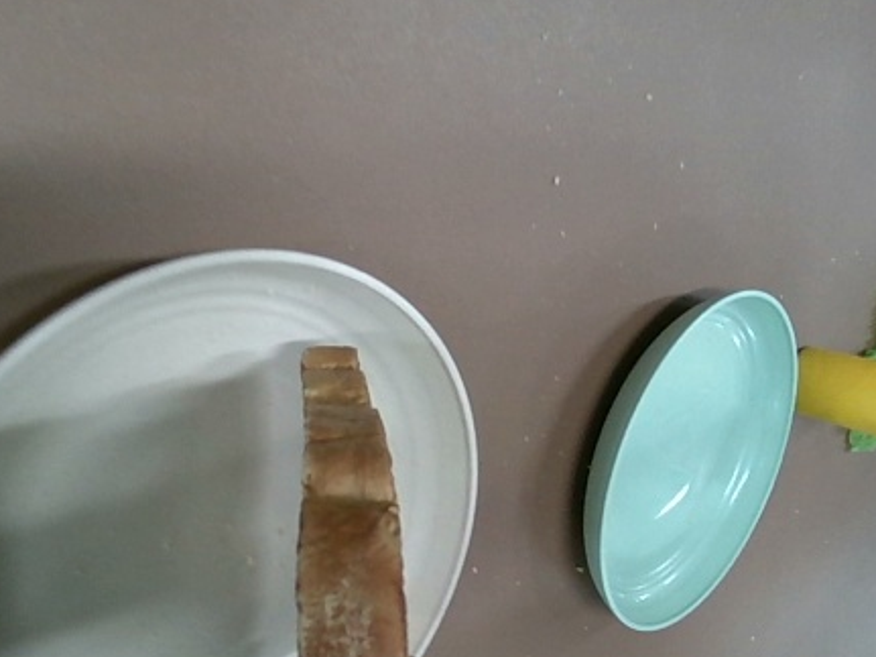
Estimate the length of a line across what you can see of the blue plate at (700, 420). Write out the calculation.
Actual size ≈ 19.3 cm
Opposite edges: (619, 617), (758, 291)
Size in the image = sqrt((758 - 619)^2 + (617 - 291)^2) = 354 px
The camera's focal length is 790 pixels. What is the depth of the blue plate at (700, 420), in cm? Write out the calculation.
Distance = focal length * actual size / size in the image = 790 * 19.3 / 354 = 43.1 cm
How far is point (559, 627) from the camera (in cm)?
43.6
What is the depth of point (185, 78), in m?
0.216
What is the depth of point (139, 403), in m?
0.227
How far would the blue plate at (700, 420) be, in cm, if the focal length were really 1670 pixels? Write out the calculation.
Distance = focal length * actual size / size in the image = 1670 * 19.3 / 354 = 91.0 cm
